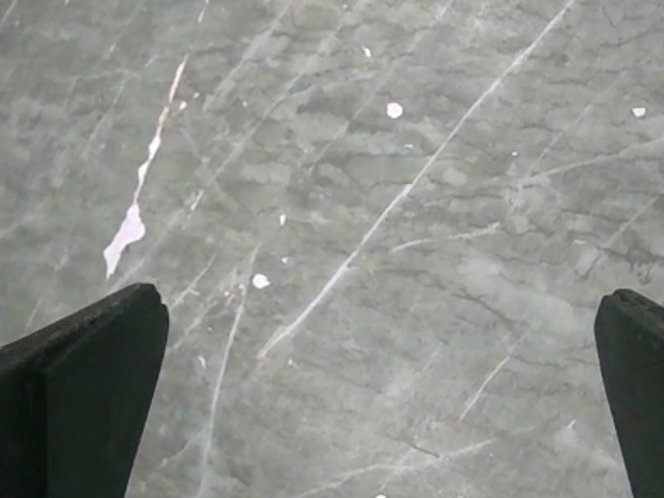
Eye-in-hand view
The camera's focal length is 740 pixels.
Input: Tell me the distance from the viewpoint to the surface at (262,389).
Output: 32.3 centimeters
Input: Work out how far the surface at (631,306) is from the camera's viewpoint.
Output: 12.5 centimeters
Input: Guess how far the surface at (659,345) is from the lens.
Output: 10.8 centimeters
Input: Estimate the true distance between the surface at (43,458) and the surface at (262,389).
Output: 21.9 centimeters
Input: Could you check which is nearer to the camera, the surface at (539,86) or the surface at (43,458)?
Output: The surface at (43,458)
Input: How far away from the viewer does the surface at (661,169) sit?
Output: 24.9 centimeters
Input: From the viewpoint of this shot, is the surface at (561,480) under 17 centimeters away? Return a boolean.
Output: False
